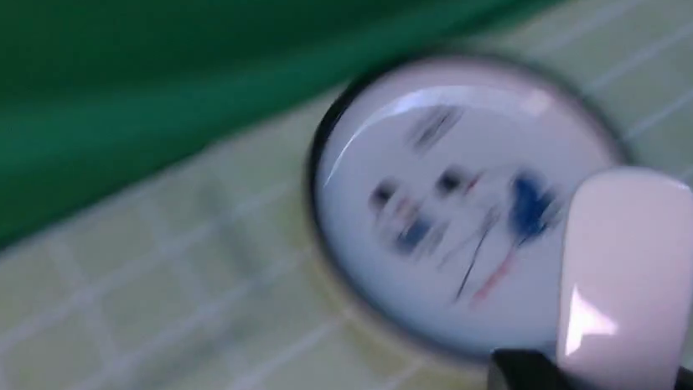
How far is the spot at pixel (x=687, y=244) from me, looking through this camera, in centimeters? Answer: 10.6 centimeters
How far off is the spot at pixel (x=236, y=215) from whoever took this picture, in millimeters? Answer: 396 millimeters
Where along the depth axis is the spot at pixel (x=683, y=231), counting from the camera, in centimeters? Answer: 10.6 centimeters
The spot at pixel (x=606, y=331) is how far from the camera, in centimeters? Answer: 10.5 centimeters
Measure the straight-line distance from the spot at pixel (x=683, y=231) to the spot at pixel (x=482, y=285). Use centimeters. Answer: 29.2 centimeters
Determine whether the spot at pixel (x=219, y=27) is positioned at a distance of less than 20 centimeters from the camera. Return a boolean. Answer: False
